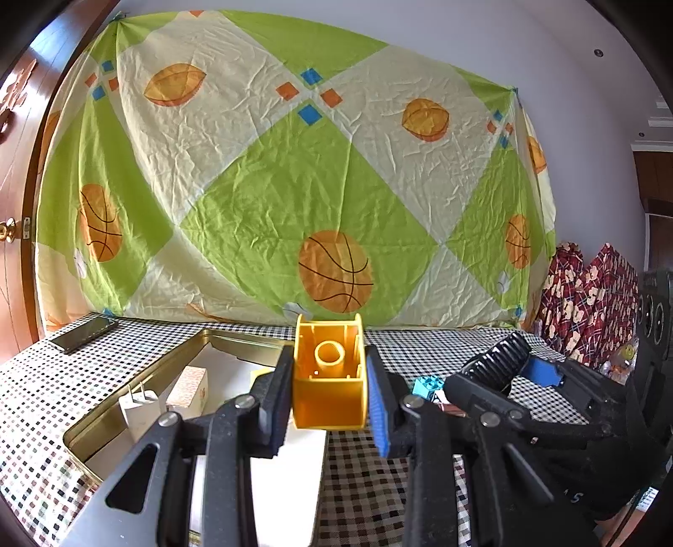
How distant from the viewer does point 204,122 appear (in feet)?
1.217

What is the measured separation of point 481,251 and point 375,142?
1.229ft

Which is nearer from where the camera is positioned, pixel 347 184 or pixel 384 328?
pixel 347 184

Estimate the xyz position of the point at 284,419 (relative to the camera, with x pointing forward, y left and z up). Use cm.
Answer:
(8.2, 1.6, -4.7)

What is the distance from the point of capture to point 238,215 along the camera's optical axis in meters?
0.429

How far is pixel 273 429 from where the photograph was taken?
0.228ft

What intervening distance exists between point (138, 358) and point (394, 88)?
2.389 ft

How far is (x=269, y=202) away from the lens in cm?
43.8

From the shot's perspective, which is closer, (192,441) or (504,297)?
(192,441)

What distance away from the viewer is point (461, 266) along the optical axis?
559 mm

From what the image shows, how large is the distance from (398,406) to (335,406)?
36 millimetres

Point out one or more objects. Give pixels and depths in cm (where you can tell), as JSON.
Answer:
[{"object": "open metal tin", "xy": [99, 425]}, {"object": "yellow block", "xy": [328, 399], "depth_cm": 10.3}]

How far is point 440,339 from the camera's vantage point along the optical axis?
53.5cm

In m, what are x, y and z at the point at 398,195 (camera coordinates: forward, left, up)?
(0.491, -0.144, 0.190)

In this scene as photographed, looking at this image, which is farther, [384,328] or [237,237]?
[384,328]

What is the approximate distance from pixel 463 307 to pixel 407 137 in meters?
0.428

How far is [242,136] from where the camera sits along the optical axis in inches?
15.64

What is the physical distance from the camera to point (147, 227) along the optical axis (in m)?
0.403
